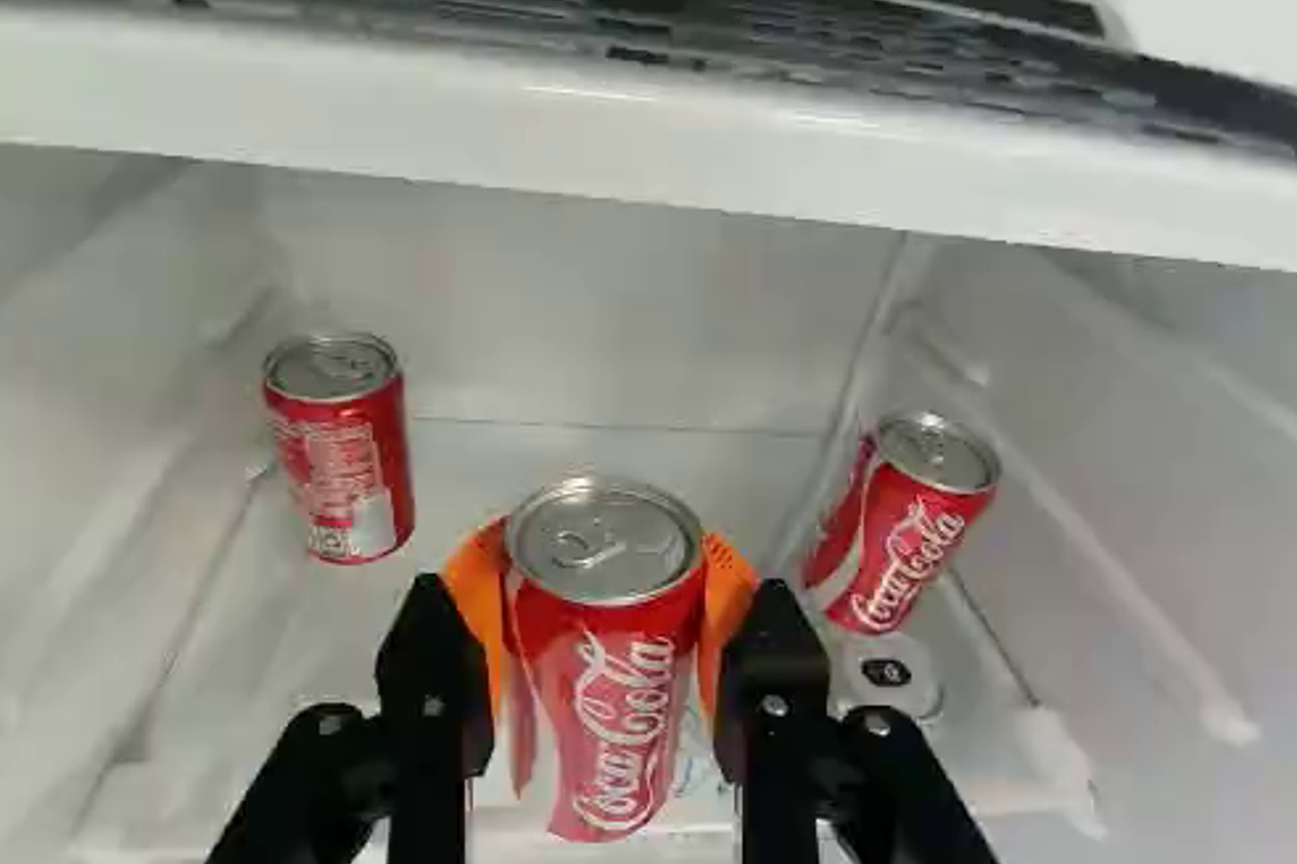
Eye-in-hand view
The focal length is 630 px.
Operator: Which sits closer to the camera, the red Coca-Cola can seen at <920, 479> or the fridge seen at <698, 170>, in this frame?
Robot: fridge
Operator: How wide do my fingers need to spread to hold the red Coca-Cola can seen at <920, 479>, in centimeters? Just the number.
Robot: 5.1
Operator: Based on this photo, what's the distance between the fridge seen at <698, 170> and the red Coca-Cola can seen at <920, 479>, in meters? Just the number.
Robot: 0.211
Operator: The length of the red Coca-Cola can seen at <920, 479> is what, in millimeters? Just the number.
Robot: 108
